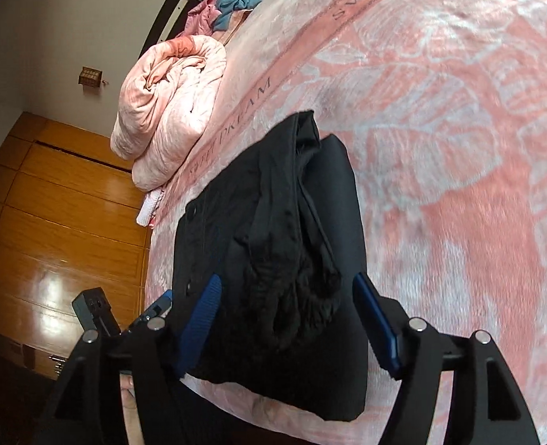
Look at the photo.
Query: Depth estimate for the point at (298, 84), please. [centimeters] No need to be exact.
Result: I'd estimate 32 centimeters.
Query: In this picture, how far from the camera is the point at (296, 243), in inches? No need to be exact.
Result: It's 6 inches away.
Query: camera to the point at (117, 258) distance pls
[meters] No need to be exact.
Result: Around 1.96 meters.
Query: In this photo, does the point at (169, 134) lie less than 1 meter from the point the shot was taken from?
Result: Yes.
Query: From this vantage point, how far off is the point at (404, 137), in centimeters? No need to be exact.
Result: That's 16 centimeters.
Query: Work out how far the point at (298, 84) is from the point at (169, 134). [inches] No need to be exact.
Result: About 24 inches, straight-line.
